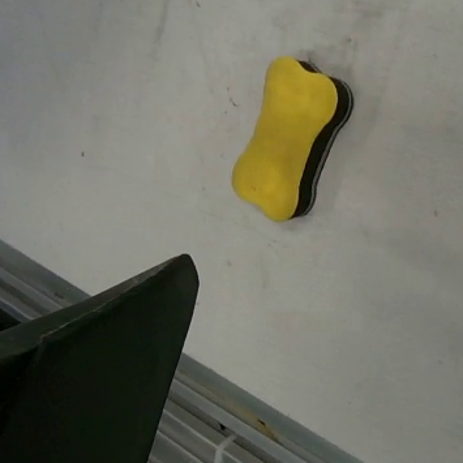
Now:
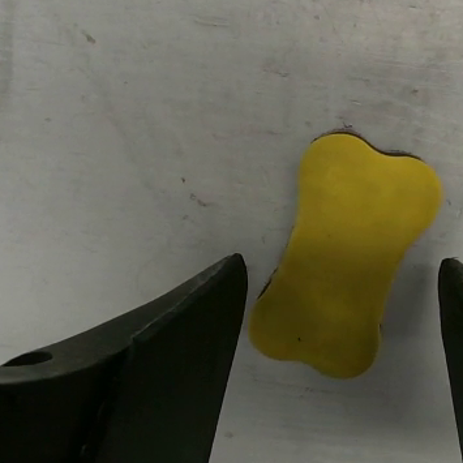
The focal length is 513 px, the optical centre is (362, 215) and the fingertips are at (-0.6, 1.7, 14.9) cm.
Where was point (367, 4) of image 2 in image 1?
out of view
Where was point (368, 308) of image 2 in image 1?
[293, 173]
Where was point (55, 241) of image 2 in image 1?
[167, 120]
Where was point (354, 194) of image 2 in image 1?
[290, 94]
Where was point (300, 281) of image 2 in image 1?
[259, 149]
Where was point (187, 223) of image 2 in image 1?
[226, 116]
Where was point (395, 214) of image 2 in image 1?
[311, 110]
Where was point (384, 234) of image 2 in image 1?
[304, 122]
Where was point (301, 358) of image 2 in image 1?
[255, 202]
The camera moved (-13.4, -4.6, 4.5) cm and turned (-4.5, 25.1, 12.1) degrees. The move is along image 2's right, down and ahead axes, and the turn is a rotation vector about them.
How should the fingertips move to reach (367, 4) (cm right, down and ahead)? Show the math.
In image 1: out of view, so can't triangulate
Estimated depth: about 14.5 cm
Right of the camera = (x - centre x) * depth / focal length = (367 - 362) * 14.5 / 513 = 0.1 cm
Down from the camera = (y - centre y) * depth / focal length = (4 - 215) * 14.5 / 513 = -6.0 cm
From the fingertips = (right, down, depth) - fingertips = (0.1, -6.0, 14.5) - (-0.6, 1.7, 14.9) = (0.7, -7.7, -0.4) cm
Between the fingers? no
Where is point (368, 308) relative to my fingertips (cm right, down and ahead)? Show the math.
In image 1: (293, 173)
Lens distortion: small
Without the rotation = (293, 173) rotated by (4.5, -25.1, -12.1) degrees = (17, 166)
Shift in x = 17 - 368 = -351 px
Pixels from centre = 17 - 362 = -345 px
Depth = (focal length * move right - pixels from centre * move ahead) / shift = (513 * (-13.4) - (-345) * 4.5) / (-351) = (-6874.2 - (-1552.5)) / (-351) = -5321.7 / (-351) = 15.2 cm
Right of the camera = (x - centre x) * depth / focal length = (368 - 362) * 15.2 / 513 = 0.2 cm
Down from the camera = (y - centre y) * depth / focal length = (308 - 215) * 15.2 / 513 = 2.8 cm
From the fingertips = (right, down, depth) - fingertips = (0.2, 2.8, 15.2) - (-0.6, 1.7, 14.9) = (0.8, 1.1, 0.3) cm
Between the fingers? yes
